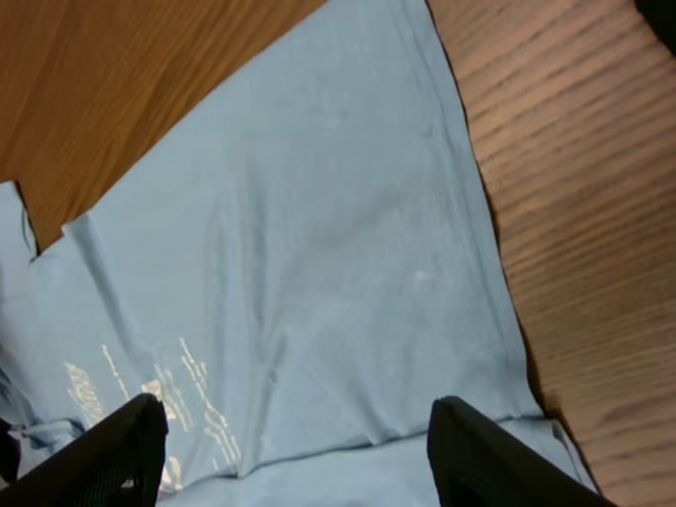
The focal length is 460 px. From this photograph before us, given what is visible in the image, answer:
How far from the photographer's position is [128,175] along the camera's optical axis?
1.095 ft

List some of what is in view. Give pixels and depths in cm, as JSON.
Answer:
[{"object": "shirt", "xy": [300, 254], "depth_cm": 27.5}]

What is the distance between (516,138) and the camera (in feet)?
0.669

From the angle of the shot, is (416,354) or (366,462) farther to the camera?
(366,462)

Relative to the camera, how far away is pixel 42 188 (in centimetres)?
39.9

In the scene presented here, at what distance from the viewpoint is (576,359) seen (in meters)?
0.216

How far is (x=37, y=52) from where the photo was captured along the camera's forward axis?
0.352 m

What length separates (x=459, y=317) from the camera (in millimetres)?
237

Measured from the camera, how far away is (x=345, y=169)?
24.6cm

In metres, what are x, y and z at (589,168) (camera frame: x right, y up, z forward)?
(0.101, 0.035, 0.194)

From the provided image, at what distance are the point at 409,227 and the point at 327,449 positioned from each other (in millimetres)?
166

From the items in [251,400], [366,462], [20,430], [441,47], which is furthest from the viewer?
[20,430]

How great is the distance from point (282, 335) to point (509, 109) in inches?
7.36

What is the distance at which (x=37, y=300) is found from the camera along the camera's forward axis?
0.459 m

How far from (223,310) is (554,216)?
21.7 centimetres

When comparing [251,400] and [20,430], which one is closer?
[251,400]

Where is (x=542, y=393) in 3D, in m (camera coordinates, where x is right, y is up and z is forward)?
(0.097, -0.067, 0.227)
